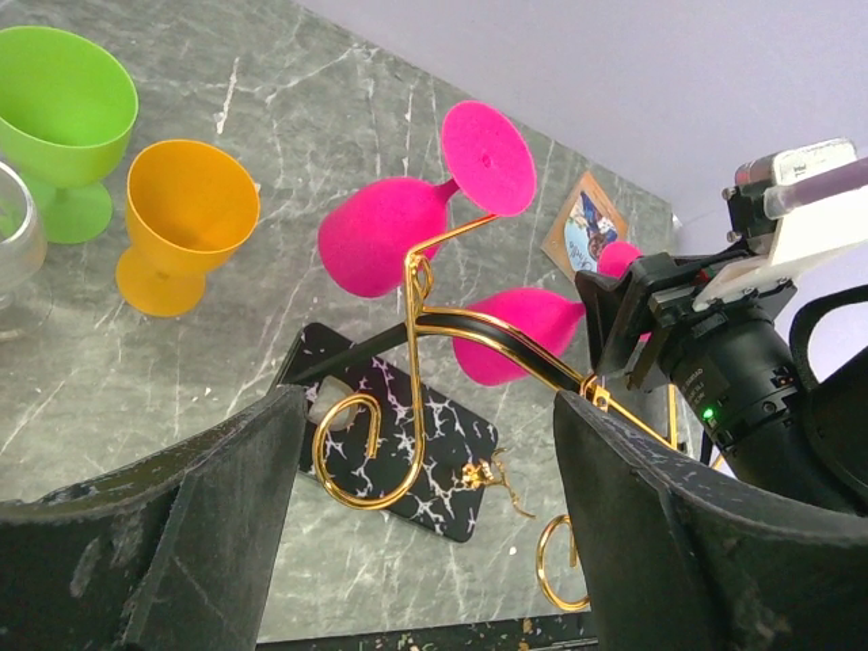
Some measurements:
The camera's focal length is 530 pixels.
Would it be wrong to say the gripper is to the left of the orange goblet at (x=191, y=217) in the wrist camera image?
yes
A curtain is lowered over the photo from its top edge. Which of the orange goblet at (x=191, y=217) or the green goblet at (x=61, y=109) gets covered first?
the green goblet
